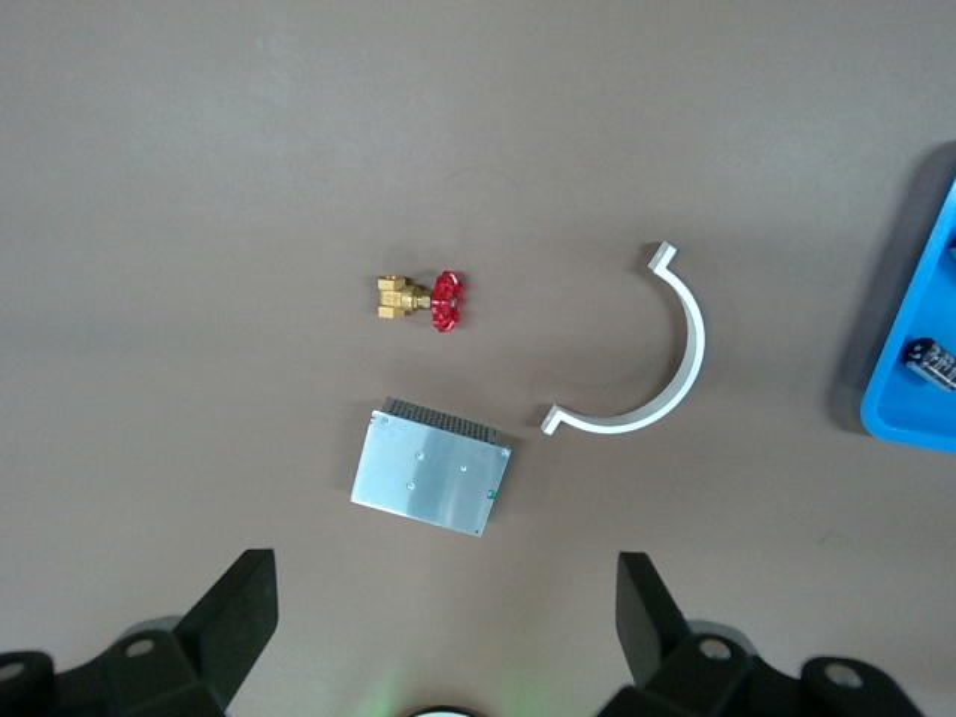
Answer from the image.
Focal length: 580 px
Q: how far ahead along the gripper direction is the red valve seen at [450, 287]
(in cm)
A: 32.9 cm
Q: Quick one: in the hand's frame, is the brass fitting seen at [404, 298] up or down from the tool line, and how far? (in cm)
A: up by 9.0 cm
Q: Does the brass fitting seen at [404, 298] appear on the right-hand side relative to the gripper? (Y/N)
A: N
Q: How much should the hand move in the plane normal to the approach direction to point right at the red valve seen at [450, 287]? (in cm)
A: left by 1.7 cm, then up by 9.8 cm
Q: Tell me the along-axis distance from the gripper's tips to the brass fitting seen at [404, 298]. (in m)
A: 0.343 m
